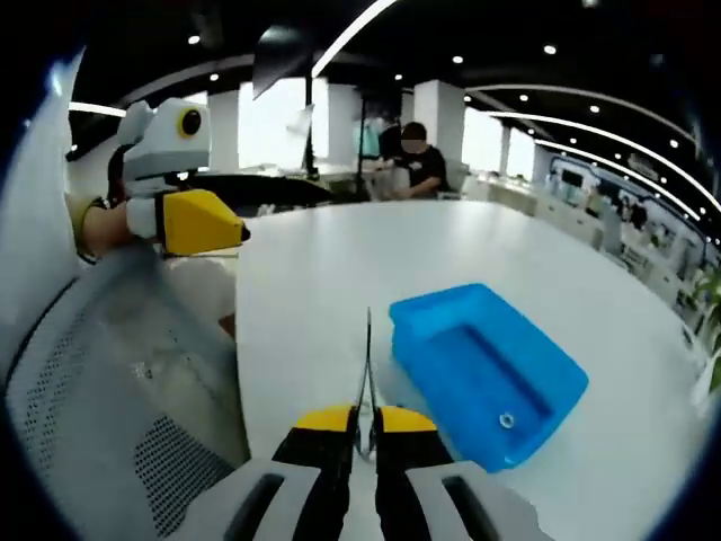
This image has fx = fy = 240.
what is distance of the surface at (480, 269) to the camera
(A) 27.4 centimetres (B) 39.1 centimetres
-> (B)
what is distance of the surface at (367, 151) to the camera
(A) 168.4 centimetres (B) 77.8 centimetres (C) 364.4 centimetres (D) 36.0 centimetres
-> (A)
what is distance of the surface at (531, 194) to the camera
(A) 219.1 centimetres (B) 48.1 centimetres (C) 102.7 centimetres
-> (A)
what is distance of the surface at (525, 423) to the camera
(A) 67.6 centimetres (B) 31.6 centimetres (C) 6.9 centimetres (D) 14.8 centimetres
-> (D)
what is distance of the surface at (503, 374) to the camera
(A) 9.5 centimetres (B) 19.7 centimetres
-> (B)
what is distance of the surface at (252, 443) to the camera
(A) 29.8 centimetres (B) 14.2 centimetres
-> (B)
I need to know if the surface at (421, 109) is closer than 100 centimetres to the camera.
(A) No (B) Yes
-> (A)
Say how far the surface at (531, 194) is from the surface at (480, 269).
(A) 278.5 centimetres (B) 134.7 centimetres (C) 65.1 centimetres (D) 31.5 centimetres
-> (A)
